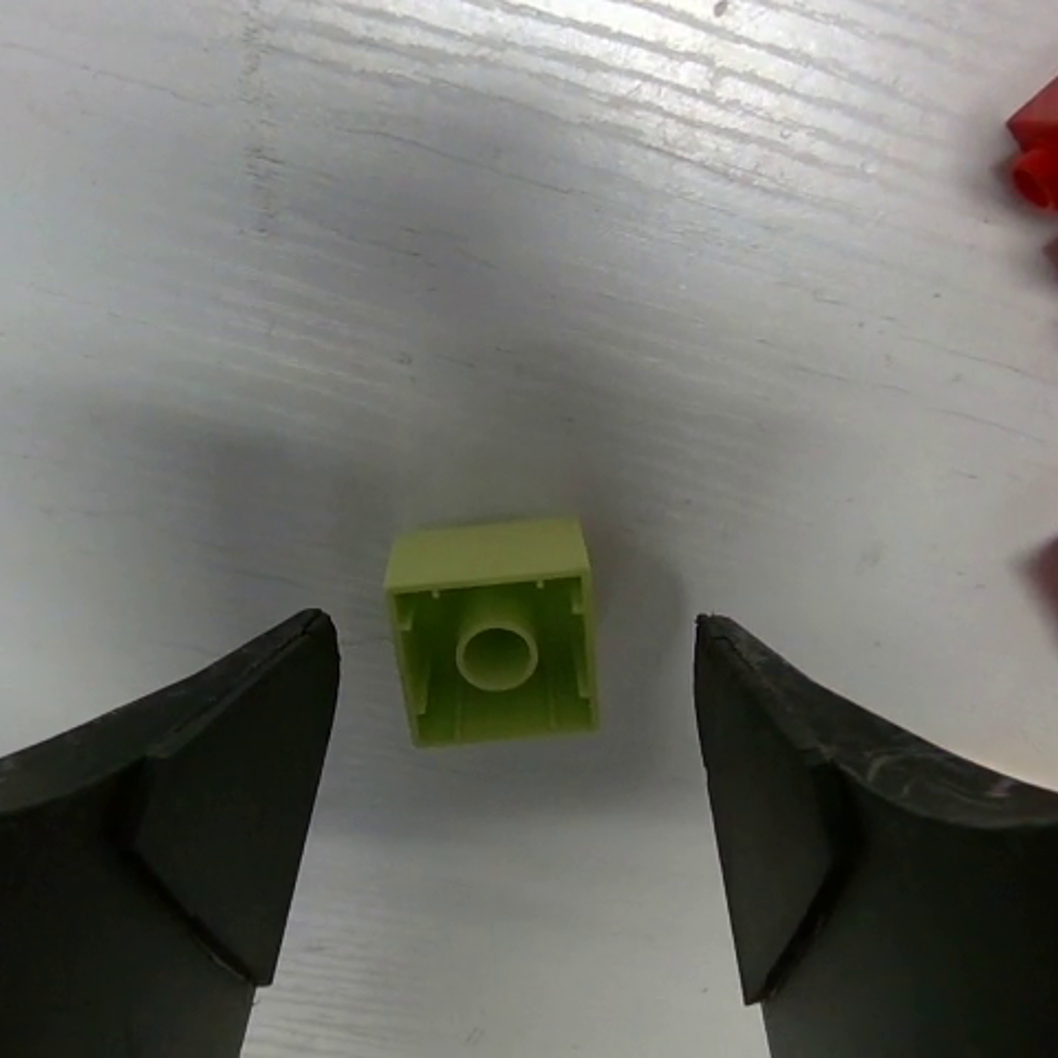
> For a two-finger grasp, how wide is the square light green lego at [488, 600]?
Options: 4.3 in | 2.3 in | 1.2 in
1.2 in
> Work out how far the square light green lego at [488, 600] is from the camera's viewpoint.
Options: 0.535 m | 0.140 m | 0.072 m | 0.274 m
0.140 m
